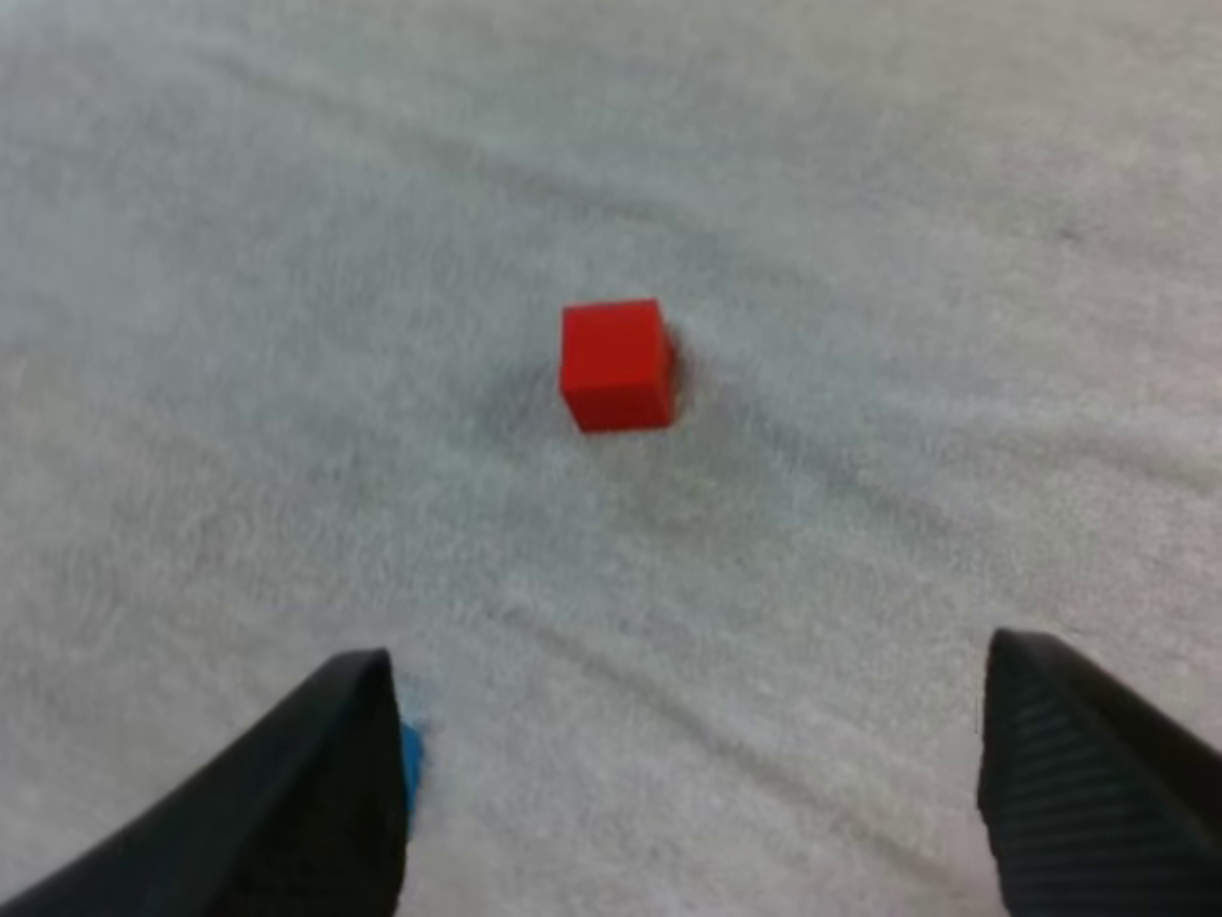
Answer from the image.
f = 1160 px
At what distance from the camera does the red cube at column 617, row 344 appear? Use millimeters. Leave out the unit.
460
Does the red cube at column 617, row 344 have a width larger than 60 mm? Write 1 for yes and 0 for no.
0
